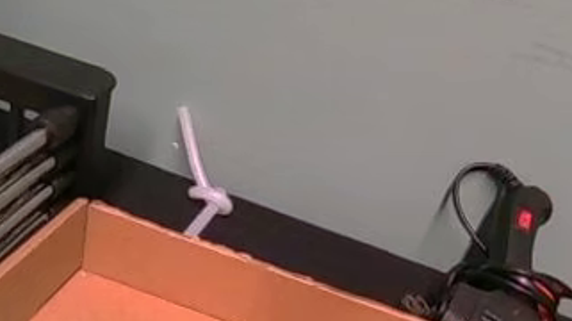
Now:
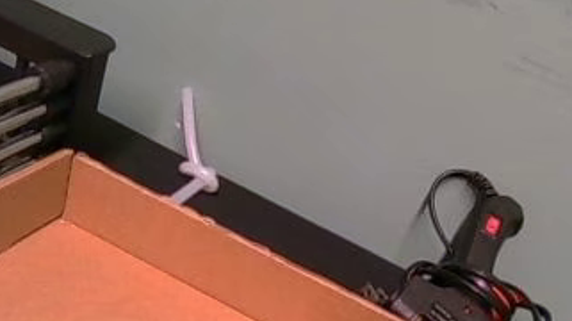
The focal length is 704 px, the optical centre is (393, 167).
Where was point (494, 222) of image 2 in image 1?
[526, 215]
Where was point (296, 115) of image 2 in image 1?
[304, 124]
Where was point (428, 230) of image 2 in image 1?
[452, 222]
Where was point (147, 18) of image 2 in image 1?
[130, 39]
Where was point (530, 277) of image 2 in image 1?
[565, 259]
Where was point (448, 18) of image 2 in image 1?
[458, 12]
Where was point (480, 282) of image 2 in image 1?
[522, 280]
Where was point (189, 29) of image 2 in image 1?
[178, 46]
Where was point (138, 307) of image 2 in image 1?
out of view
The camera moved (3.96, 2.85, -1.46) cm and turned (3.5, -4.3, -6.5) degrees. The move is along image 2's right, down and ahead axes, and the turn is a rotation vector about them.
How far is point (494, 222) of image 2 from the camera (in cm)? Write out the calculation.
Same point in image 1: (526, 215)
Lens distortion: small
With the camera's turn undone = (526, 215) rotated by (-3.5, 4.3, 6.5) degrees = (574, 278)
Shift in x = 574 − 494 = 80 px
Pixels from centre = 574 − 393 = 181 px
Depth = (focal length × move right − pixels from centre × move ahead) / shift = (704 × 3.96 − 181 × (-1.46)) / 80 = (2787.84 − (-264.26)) / 80 = 3052.1 / 80 = 38.2 cm
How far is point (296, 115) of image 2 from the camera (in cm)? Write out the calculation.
Same point in image 1: (304, 124)
Lens distortion: small
With the camera's turn undone = (304, 124) rotated by (-3.5, 4.3, 6.5) degrees = (360, 160)
Shift in x = 360 − 296 = 64 px
Pixels from centre = 360 − 393 = -33 px
Depth = (focal length × move right − pixels from centre × move ahead) / shift = (704 × 3.96 − (-33) × (-1.46)) / 64 = (2787.84 − 48.18) / 64 = 2739.66 / 64 = 42.8 cm
